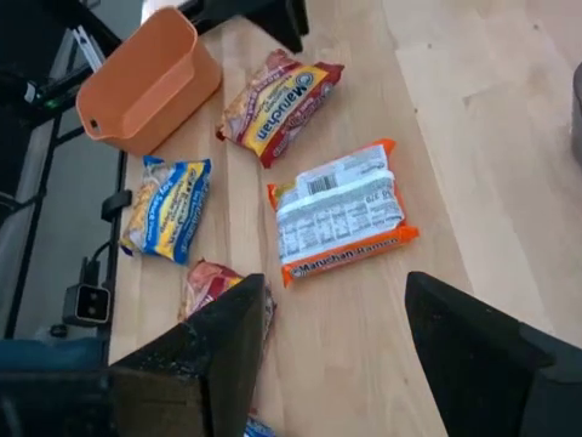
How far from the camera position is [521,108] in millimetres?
360

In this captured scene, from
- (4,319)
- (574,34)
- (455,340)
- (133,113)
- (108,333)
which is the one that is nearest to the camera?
(455,340)

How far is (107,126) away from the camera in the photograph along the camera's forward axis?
0.594 metres

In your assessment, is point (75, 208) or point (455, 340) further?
point (75, 208)

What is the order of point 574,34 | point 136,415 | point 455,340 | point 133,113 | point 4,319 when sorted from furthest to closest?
point 4,319, point 133,113, point 574,34, point 455,340, point 136,415

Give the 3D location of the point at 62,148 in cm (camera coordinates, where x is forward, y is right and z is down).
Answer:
(240.9, -140.4, -42.8)

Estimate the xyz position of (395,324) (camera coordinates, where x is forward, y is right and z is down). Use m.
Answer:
(0.340, 0.092, 0.093)

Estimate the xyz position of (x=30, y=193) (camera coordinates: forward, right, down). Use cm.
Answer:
(238.3, -158.3, -15.1)

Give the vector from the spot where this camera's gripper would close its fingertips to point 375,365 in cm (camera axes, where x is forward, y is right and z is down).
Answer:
(22.6, 6.1, 10.8)

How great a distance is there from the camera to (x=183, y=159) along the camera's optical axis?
548 millimetres

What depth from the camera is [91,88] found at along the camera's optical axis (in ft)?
1.908

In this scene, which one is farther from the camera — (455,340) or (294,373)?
(294,373)

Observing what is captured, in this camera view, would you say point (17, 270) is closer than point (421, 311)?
No

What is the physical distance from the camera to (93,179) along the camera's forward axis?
2.116m

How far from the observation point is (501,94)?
37.5 centimetres

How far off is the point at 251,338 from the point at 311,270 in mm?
294

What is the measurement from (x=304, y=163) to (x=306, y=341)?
19.7cm

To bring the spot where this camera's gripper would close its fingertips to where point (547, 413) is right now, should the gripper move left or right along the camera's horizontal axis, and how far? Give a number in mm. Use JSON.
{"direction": "right", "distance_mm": 24}

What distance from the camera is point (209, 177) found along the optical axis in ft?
1.679

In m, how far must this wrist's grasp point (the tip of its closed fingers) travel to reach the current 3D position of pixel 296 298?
0.291

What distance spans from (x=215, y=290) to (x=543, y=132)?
33.8cm

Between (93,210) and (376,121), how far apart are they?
192.7 cm

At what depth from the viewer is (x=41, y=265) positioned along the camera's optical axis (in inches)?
80.34

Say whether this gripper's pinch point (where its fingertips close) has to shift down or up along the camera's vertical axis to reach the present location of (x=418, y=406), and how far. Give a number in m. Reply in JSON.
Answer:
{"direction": "down", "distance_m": 0.130}

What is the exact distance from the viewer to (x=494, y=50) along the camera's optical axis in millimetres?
396

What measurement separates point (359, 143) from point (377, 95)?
0.063 metres

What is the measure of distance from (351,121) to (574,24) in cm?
22.8
